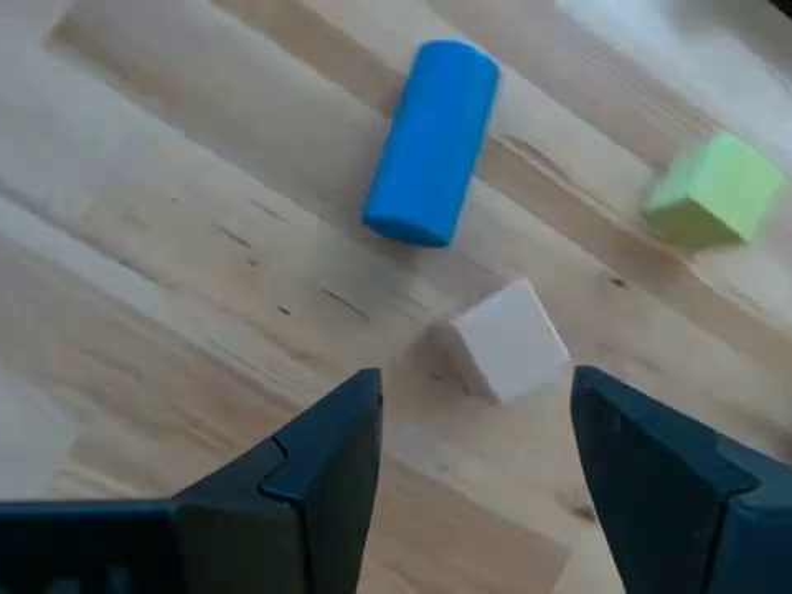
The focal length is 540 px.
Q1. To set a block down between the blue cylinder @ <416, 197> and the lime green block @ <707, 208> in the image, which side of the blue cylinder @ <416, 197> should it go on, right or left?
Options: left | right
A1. right

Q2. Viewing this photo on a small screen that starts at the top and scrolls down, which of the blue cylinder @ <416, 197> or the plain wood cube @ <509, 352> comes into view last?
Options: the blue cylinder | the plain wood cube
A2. the plain wood cube

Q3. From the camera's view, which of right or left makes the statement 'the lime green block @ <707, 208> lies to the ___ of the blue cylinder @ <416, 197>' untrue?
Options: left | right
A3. left

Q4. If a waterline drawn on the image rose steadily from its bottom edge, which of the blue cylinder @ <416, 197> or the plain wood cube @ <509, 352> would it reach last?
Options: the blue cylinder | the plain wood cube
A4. the blue cylinder

